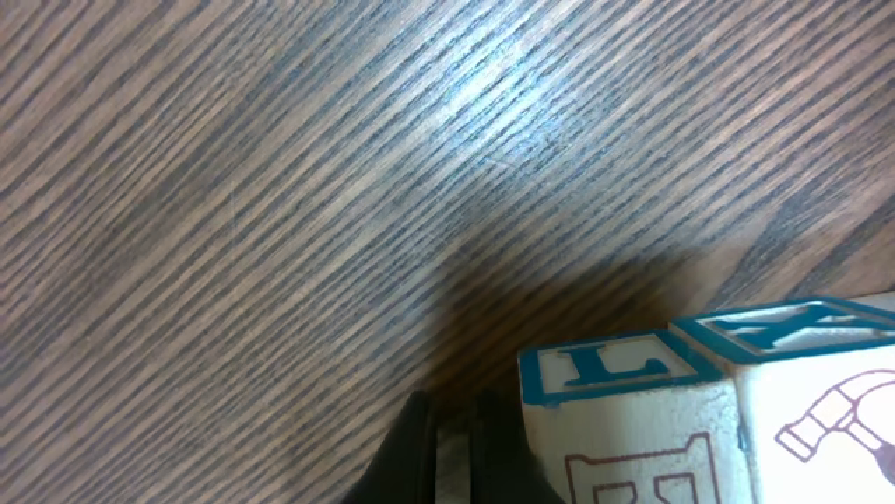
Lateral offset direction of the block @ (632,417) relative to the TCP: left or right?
Right.
